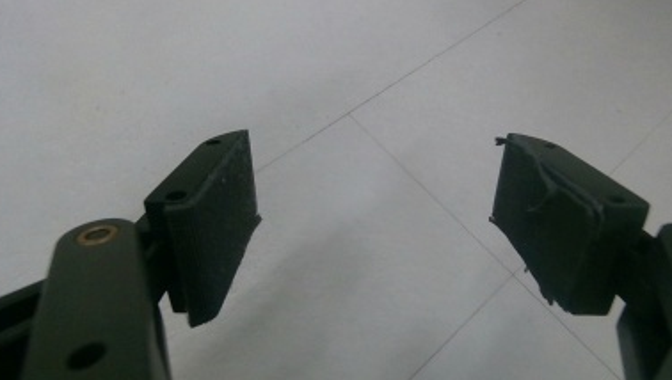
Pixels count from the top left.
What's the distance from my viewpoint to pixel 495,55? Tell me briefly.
About 0.187 m.

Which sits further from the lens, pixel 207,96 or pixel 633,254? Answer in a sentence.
The more distant is pixel 207,96.

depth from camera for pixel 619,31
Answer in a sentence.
It's roughly 0.199 m from the lens.

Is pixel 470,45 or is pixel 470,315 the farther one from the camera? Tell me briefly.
pixel 470,45

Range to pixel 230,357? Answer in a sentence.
It's about 0.123 m away.

